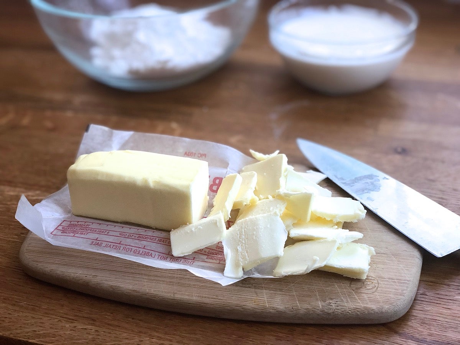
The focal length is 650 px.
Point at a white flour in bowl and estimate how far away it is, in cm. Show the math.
Location: (154, 42)
Edge pixels: (91, 48), (230, 38)
Size in pixels = √((230 - 91)² + (48 - 38)²) = 139 px
True size ≈ 11.7 cm
Distance = focal length · true size / size in pixels = 650 · 11.7 / 139 = 54.7 cm
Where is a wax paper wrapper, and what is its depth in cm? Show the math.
Location: (135, 235)
Edge pixels: (15, 214), (230, 218)
Size in pixels = √((230 - 15)² + (218 - 214)²) = 215 px
True size ≈ 13.5 cm
Distance = focal length · true size / size in pixels = 650 · 13.5 / 215 = 40.8 cm
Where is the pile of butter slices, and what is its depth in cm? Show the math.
Location: (278, 223)
Edge pixels: (172, 230), (373, 250)
Size in pixels = √((373 - 172)² + (250 - 230)²) = 202 px
True size ≈ 12.1 cm
Distance = focal length · true size / size in pixels = 650 · 12.1 / 202 = 38.9 cm
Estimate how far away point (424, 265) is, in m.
0.393
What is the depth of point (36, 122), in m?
0.549
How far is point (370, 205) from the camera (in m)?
0.417
